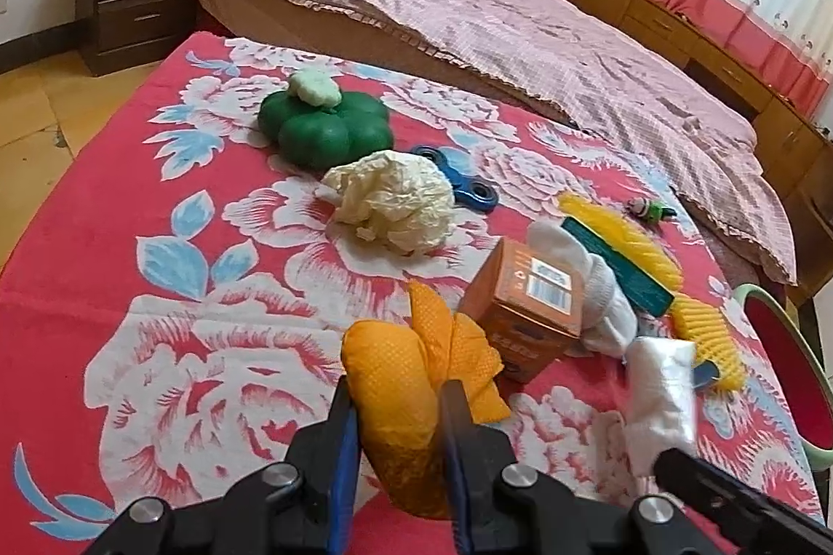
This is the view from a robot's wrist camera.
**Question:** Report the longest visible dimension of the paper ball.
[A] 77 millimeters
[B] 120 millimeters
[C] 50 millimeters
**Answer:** [A] 77 millimeters

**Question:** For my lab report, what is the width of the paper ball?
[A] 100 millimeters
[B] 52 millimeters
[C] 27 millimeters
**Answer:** [B] 52 millimeters

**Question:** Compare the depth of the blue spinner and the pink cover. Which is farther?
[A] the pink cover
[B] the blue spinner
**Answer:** [A] the pink cover

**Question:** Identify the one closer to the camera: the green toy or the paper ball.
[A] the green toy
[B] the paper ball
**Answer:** [B] the paper ball

